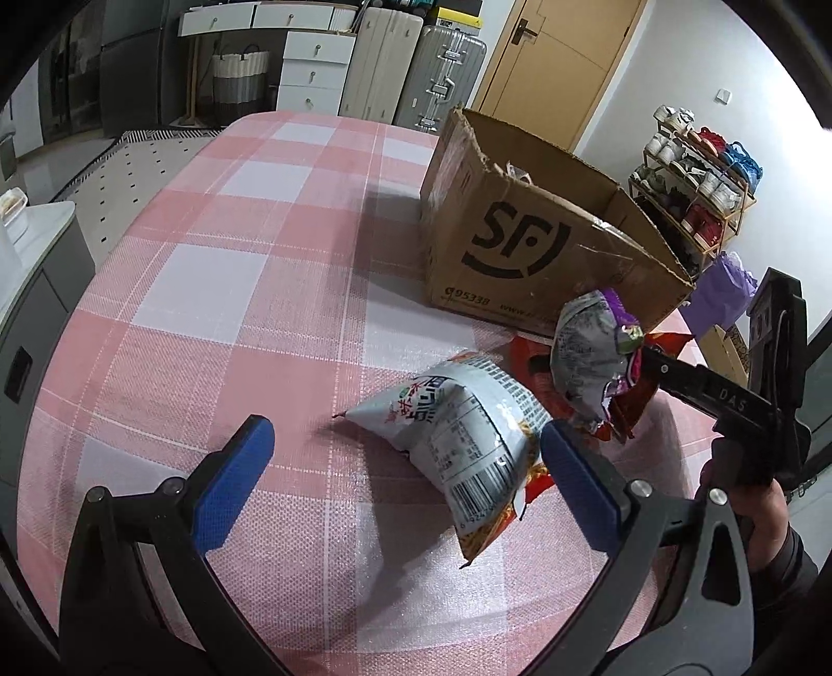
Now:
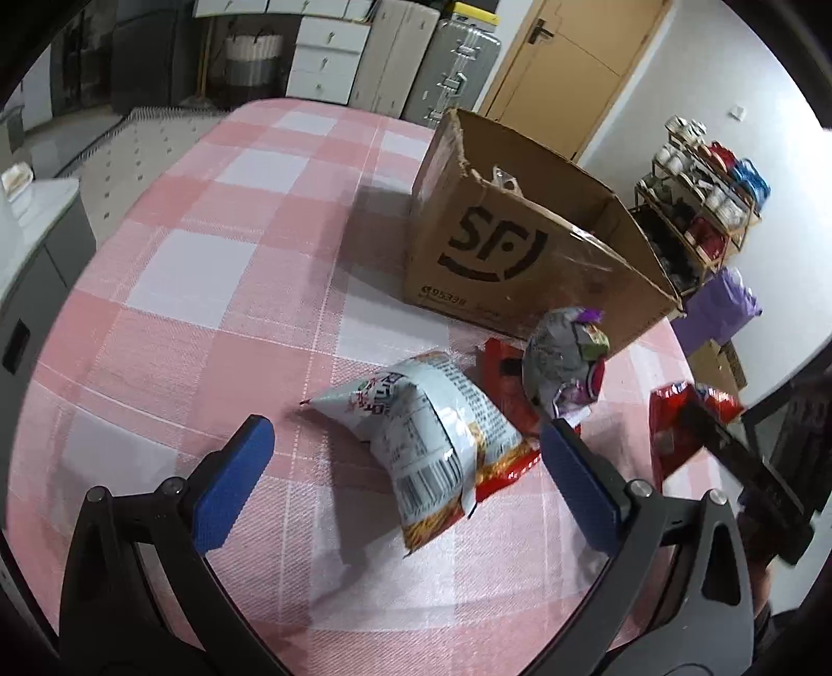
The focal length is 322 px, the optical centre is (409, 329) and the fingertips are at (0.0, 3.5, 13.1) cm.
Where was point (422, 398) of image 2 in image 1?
[471, 400]
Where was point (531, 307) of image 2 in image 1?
[554, 303]
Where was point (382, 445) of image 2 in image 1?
[427, 454]
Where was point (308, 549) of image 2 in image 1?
[352, 570]
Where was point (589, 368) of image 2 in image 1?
[628, 361]
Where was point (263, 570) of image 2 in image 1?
[306, 594]
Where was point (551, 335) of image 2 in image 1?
[578, 329]
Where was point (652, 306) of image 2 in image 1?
[669, 293]
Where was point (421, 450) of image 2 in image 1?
[475, 454]
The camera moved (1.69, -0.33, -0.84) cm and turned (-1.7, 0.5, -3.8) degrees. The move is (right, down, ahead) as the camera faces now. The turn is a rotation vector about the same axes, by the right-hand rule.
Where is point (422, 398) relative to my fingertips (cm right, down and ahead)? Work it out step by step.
In image 1: (471, 400)
Lens distortion: small
With the camera's turn undone = (471, 400) rotated by (1.7, -0.5, 3.8) degrees = (463, 394)
Disparity in x = 463 − 422 = 41 px
Pixels from centre = 463 − 409 = 54 px
Depth = (focal length × move right − pixels from centre × move ahead) ÷ disparity = (322 × 1.69 − 54 × (-0.84)) ÷ 41 = (544.18 − (-45.36)) ÷ 41 = 589.54 ÷ 41 = 14.4 cm
Right of the camera = (x − centre x) × depth ÷ focal length = (422 − 409) × 14.4 ÷ 322 = 0.6 cm
Down from the camera = (y − centre y) × depth ÷ focal length = (398 − 329) × 14.4 ÷ 322 = 3.1 cm
From the fingertips = (right, down, depth) − fingertips = (0.6, 3.1, 14.4) − (0.0, 3.5, 13.1) = (0.6, -0.4, 1.3) cm
Is that point where the fingertips would close? maybe
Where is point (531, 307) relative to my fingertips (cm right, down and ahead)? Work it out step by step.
In image 1: (554, 303)
Lens distortion: too large to triangulate
Estimated depth ≈ 25.2 cm
Right of the camera ≈ 10.0 cm
Down from the camera ≈ -1.8 cm
From the fingertips = (right, down, depth) − fingertips = (10.0, -1.8, 25.2) − (0.0, 3.5, 13.1) = (10.0, -5.3, 12.1) cm
Is that point where the fingertips would close? no
